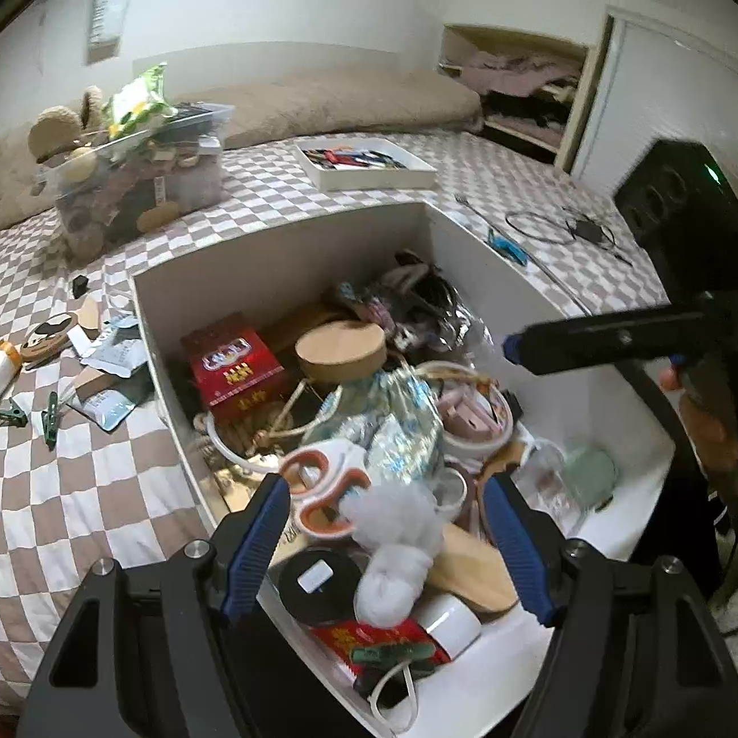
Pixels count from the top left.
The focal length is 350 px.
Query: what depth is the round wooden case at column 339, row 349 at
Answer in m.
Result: 0.247
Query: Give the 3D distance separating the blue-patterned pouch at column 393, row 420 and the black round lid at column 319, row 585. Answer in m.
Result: 0.123
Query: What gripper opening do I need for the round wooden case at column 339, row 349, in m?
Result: 0.064
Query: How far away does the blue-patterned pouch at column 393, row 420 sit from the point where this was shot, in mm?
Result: 246
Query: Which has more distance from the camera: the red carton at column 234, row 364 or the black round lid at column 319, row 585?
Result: red carton
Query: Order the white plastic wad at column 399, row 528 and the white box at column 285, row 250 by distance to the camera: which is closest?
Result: white plastic wad
